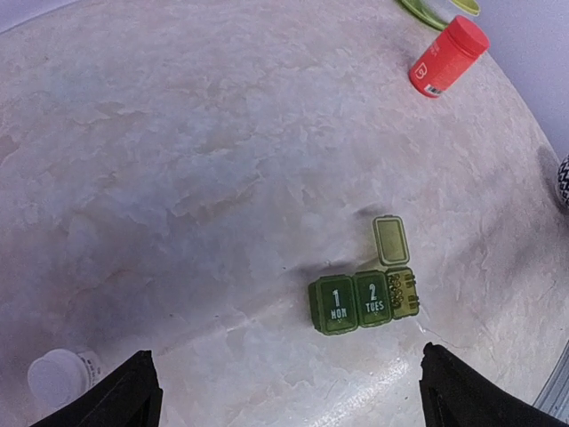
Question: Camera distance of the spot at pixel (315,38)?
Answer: Looks like 33.4 centimeters.

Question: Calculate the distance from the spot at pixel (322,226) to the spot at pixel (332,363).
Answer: Around 10.9 centimeters, point to point.

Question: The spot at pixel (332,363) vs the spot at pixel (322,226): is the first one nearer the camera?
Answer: yes

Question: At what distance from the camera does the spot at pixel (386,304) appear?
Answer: I'd estimate 22.0 centimeters.

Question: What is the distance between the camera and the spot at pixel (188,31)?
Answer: Its depth is about 28.9 centimeters.

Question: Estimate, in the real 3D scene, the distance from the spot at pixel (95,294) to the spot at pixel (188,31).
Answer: roughly 27.4 centimeters

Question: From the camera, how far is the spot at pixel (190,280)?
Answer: The spot at pixel (190,280) sits about 21.3 centimeters away.

